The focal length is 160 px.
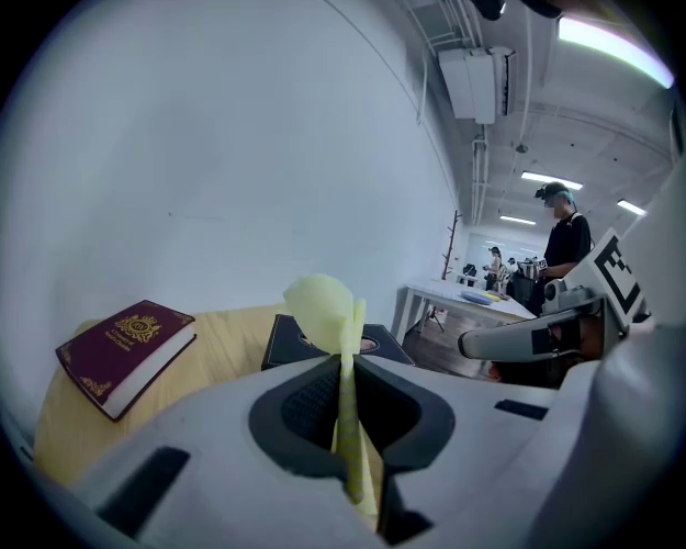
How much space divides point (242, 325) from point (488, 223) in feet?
17.257

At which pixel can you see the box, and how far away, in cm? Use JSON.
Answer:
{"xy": [284, 339], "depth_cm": 20.5}

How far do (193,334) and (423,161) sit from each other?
1704 mm

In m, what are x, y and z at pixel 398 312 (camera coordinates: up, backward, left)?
(-0.326, -1.365, -0.481)

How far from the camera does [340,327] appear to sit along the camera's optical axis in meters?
0.110

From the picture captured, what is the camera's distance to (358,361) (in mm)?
93

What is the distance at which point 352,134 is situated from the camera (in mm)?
566

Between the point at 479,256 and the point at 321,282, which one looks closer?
the point at 321,282

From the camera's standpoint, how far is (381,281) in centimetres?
98.6

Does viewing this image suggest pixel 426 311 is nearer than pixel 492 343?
No

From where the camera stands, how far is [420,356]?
1555 mm

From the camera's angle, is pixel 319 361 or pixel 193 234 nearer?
pixel 319 361

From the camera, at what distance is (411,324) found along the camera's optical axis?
1.857 meters

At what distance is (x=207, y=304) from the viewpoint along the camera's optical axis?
1.141 feet

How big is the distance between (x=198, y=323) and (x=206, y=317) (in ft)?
0.103

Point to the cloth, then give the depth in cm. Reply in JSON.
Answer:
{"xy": [322, 306], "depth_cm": 11.8}

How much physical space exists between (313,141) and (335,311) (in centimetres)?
58.1

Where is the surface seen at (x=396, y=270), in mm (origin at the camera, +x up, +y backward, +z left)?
(27, -1119, -373)

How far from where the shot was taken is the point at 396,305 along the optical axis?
128.8cm
